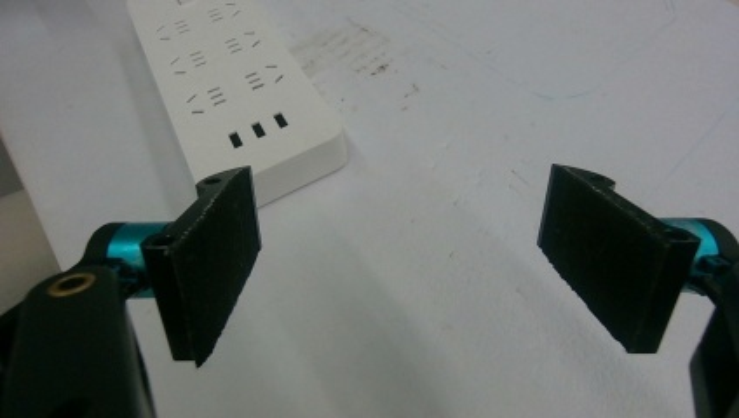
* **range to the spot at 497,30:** 0.30 m
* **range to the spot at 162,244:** 0.07 m
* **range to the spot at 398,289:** 0.20 m
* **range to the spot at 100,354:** 0.05 m
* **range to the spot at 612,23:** 0.30 m
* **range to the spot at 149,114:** 0.27 m
